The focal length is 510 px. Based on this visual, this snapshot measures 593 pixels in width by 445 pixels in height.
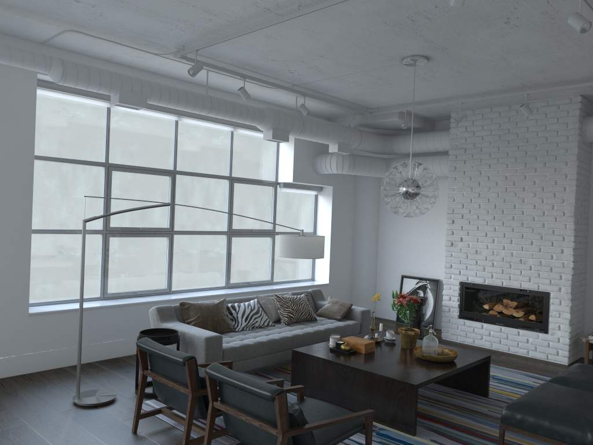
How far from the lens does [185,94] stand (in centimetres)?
541

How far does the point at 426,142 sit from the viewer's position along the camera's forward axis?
25.0 feet

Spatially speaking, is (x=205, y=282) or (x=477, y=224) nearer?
(x=477, y=224)

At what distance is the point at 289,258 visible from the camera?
30.5m

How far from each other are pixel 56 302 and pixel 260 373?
2330 mm

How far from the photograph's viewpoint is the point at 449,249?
7.21 meters

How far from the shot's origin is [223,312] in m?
5.44

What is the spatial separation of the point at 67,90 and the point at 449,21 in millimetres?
3894

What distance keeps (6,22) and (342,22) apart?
2911 millimetres

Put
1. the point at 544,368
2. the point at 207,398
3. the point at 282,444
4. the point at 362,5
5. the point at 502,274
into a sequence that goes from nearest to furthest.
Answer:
1. the point at 282,444
2. the point at 207,398
3. the point at 362,5
4. the point at 544,368
5. the point at 502,274

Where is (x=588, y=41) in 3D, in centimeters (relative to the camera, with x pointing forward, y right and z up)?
(436, 248, 154)

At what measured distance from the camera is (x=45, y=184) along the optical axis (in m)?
18.5

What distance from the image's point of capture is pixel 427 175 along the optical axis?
7.71 metres

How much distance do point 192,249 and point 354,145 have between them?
17.9 meters

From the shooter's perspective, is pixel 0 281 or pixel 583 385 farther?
pixel 0 281

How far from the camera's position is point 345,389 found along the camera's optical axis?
14.2 feet

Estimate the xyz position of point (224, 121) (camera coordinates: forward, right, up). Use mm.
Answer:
(6964, -970, 1370)

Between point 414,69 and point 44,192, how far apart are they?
54.5 ft

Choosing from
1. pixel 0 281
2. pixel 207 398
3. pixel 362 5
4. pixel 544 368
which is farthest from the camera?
pixel 544 368

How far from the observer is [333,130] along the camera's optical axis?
7.11 m

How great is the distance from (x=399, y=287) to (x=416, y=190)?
390 centimetres

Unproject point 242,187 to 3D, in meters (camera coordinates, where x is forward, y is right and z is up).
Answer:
(27.78, -2.93, 1.90)

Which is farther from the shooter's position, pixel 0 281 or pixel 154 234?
pixel 154 234
